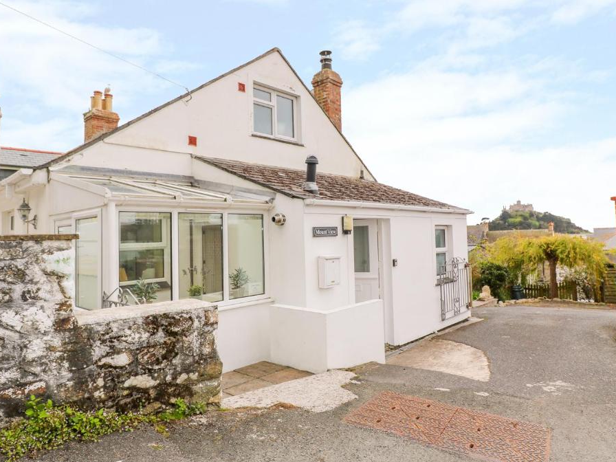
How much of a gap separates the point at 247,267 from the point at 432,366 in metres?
3.86

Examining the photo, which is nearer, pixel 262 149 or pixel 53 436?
pixel 53 436

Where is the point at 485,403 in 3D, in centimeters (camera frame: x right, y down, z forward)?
(197, 192, 445)

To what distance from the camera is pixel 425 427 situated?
149 inches

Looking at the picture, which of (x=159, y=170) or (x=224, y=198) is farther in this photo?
(x=159, y=170)

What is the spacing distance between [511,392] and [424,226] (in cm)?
551

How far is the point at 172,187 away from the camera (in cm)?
758

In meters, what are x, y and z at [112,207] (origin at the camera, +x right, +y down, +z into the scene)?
(-2.81, -0.35, 5.89)

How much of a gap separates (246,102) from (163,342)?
749 cm

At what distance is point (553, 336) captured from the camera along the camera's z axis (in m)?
8.58

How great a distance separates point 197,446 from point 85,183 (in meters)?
4.71

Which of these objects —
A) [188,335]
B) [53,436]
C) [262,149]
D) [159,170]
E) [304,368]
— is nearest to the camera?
[53,436]

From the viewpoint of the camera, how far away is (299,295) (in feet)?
23.9

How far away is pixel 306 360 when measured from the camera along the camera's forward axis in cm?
645

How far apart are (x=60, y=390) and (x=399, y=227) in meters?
7.44

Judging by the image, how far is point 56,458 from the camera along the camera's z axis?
2829 millimetres

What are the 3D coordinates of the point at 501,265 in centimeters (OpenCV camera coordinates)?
(848, 148, 1730)

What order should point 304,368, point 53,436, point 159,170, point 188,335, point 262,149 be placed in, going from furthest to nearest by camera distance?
point 262,149 > point 159,170 > point 304,368 > point 188,335 > point 53,436

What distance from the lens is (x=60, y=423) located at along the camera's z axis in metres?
3.08

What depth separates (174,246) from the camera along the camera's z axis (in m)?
6.67

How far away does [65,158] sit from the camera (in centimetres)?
740

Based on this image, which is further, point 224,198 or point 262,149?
point 262,149

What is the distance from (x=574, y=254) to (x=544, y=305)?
2.75 m
